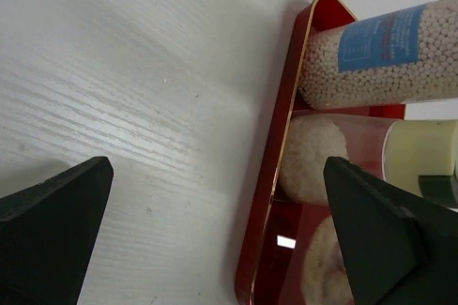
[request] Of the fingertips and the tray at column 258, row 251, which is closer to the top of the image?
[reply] the fingertips
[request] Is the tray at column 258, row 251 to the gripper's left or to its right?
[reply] right
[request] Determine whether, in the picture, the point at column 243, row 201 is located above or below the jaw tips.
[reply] below
